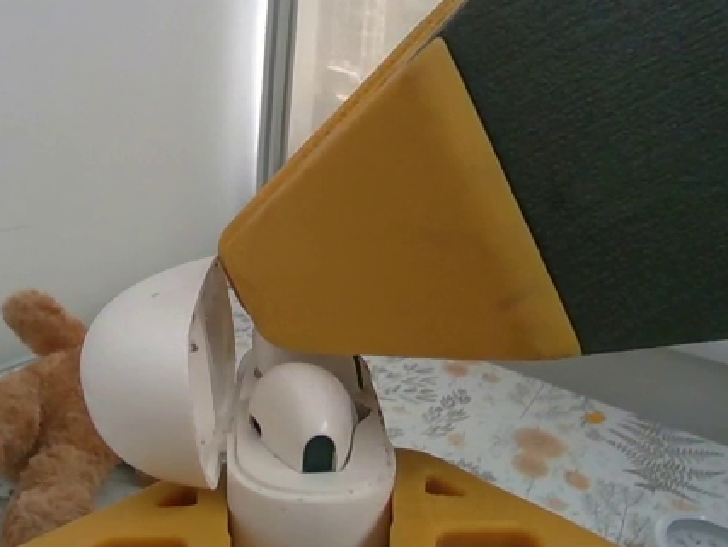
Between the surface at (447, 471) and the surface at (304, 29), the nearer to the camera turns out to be the surface at (447, 471).
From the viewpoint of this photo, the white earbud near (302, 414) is 7.9 cm away.
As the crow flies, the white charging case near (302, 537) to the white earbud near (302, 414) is 1.3 cm.
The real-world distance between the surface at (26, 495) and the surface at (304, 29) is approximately 68.6 cm.
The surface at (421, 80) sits 6.8 cm from the camera.
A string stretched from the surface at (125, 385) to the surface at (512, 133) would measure 5.1 cm.
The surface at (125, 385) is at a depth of 7.5 cm.
